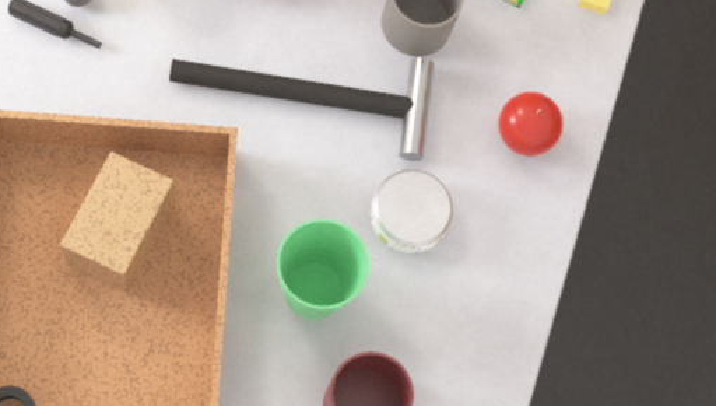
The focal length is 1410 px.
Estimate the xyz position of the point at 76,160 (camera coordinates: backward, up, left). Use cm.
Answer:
(-148.0, 4.5, 29.5)

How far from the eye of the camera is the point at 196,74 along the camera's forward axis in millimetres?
1500

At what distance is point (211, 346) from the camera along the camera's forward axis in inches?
56.64

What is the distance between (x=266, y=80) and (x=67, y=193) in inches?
9.45

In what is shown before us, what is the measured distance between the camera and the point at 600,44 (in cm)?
159.0

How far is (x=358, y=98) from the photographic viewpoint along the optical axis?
1.511 metres

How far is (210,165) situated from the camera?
4.903 ft

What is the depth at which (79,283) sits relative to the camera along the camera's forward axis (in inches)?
56.79

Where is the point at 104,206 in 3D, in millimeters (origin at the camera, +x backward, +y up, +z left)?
(-1385, -3, 249)

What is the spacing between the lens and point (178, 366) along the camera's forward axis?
56.26 inches

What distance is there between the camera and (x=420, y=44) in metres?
1.528

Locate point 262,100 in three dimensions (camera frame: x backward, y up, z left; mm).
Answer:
(-1526, 111, 104)

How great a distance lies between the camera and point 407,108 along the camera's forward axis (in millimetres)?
1515
